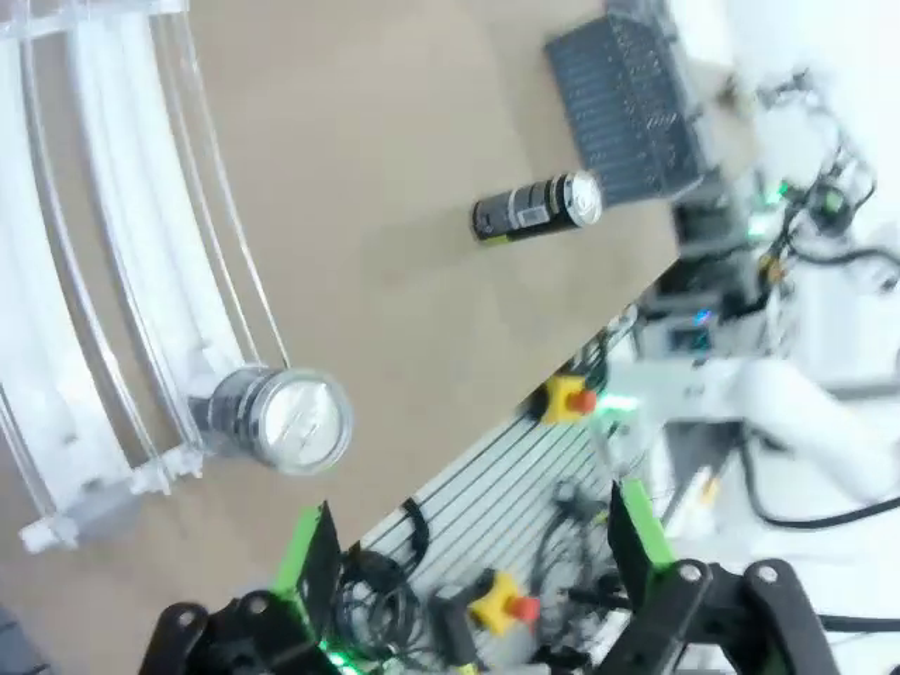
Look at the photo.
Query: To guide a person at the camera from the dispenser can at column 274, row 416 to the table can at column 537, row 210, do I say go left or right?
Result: right
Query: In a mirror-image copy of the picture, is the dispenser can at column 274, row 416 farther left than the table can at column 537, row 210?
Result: no
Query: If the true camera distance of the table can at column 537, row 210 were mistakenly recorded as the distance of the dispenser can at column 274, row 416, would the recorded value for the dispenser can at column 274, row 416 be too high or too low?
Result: too high
